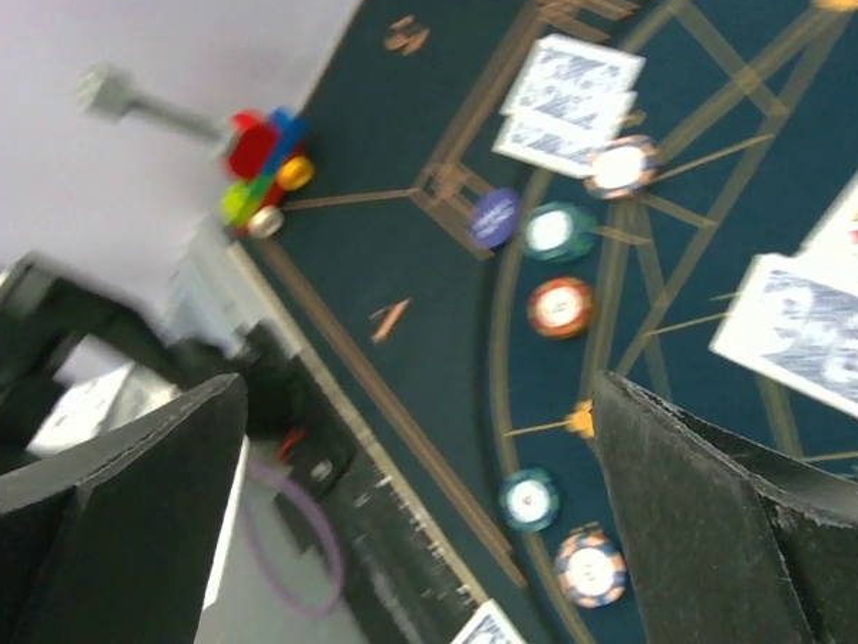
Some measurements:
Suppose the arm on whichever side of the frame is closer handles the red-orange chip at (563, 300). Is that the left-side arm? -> No
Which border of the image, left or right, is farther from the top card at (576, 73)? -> Left
